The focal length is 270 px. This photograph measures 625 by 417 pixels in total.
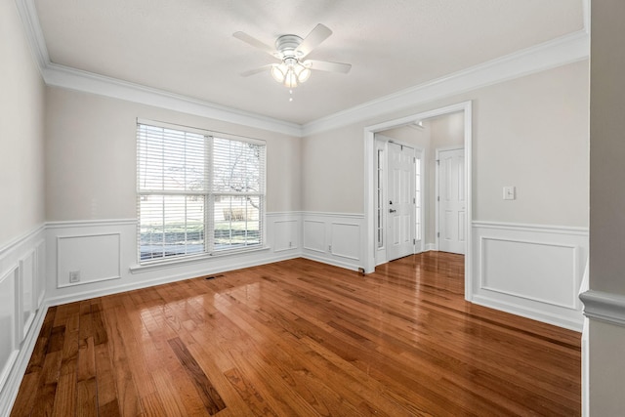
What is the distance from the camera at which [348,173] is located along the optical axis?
4.47 m

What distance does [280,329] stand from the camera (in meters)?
2.38

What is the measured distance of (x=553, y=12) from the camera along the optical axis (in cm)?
206

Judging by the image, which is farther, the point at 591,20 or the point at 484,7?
the point at 484,7

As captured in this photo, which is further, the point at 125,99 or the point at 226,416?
the point at 125,99

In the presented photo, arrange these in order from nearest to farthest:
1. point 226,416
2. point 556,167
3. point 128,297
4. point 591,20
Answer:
point 591,20 → point 226,416 → point 556,167 → point 128,297

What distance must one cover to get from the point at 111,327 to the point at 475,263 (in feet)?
11.9

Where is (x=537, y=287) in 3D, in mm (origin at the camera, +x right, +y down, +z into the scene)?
(2129, 748, 2594)

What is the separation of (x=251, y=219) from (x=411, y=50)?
131 inches

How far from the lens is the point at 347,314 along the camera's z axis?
268cm

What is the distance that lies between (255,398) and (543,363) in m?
1.94

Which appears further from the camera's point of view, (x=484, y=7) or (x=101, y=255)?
(x=101, y=255)

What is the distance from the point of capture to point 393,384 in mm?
1685

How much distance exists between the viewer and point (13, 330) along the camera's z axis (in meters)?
1.67

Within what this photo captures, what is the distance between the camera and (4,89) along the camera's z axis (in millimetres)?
1562

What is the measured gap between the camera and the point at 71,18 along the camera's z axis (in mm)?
2143

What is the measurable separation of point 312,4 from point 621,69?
1.88 meters

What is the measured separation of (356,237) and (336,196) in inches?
31.4

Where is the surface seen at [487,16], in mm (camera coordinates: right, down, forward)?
(1347, -1479, 2107)

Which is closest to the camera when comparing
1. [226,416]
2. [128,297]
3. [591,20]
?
[591,20]

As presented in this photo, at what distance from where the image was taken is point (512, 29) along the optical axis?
2277 mm

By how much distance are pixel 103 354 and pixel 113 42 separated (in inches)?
103

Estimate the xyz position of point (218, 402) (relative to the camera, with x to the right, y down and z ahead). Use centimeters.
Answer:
(-53, 108, 153)
